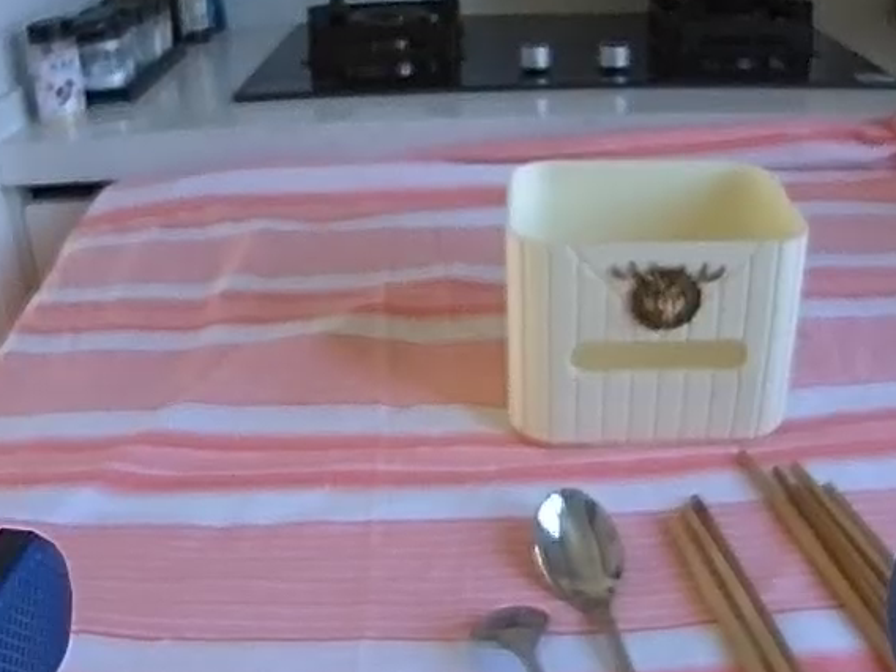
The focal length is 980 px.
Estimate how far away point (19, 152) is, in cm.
94.0
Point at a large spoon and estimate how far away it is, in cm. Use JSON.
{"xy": [574, 532], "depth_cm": 44.3}
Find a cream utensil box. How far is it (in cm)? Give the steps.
Location: (653, 276)
Opposite edges: (508, 302), (798, 302)
Size in pixels = 798 - 508 = 290 px
Actual size: about 15.5 cm
Distance = focal length * actual size / size in pixels = 980 * 15.5 / 290 = 52.4 cm
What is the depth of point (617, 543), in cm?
44.4
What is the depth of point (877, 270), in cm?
72.0
